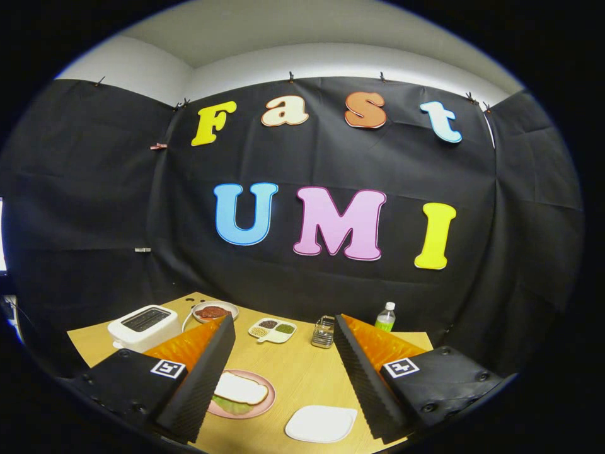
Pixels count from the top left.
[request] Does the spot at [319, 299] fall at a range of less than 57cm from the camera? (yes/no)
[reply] No.
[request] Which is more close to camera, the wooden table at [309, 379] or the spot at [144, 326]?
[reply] spot at [144, 326]
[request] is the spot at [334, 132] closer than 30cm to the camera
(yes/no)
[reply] No.
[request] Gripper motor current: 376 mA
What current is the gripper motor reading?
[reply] 376 mA
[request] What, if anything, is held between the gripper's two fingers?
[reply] The gripper isn't holding anything; its fingers are open.
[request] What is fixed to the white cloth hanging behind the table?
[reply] The cloth behind the table is black, not white, and it has large colourful letters on it.
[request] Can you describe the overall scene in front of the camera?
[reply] A pale wooden table holding plates, a divided dish, a metal grater-like object, a bottle and a white appliance-like box stands before a black cloth backdrop. Large colourful letters are fixed to the cloth in two rows. Two gripper fingers with orange inner parts reach in from the bottom of the view.
